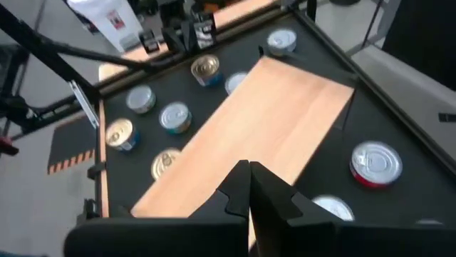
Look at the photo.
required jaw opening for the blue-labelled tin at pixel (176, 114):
8.1 cm
